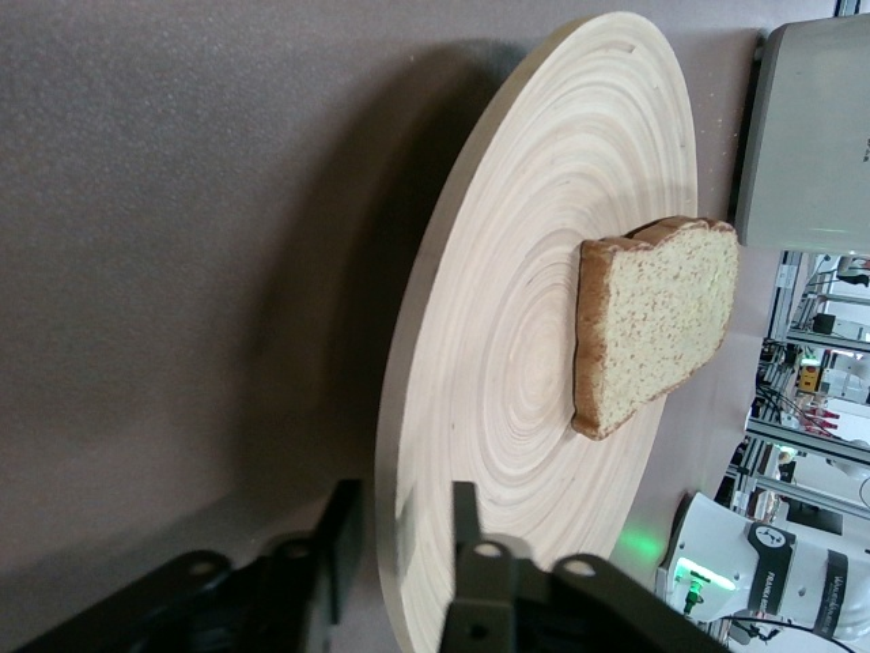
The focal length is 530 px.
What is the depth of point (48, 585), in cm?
11.9
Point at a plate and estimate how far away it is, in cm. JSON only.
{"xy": [544, 274], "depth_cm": 24.4}
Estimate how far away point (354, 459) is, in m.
0.19
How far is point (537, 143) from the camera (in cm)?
19.9
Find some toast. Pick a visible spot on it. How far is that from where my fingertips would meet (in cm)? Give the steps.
Where the fingertips would meet: at (406, 531), depth ≈ 16.4 cm
Toast: at (659, 320), depth ≈ 31.0 cm
Ahead = object depth - fingertip depth = 31.0 - 16.4 = 14.6 cm
Right of the fingertips ≈ 14.0 cm
Down from the fingertips ≈ -6.9 cm
Straight-line distance = sqrt(ahead^2 + right^2 + down^2) = sqrt(14.6^2 + 14.0^2 + (-6.9)^2) = 21.4 cm
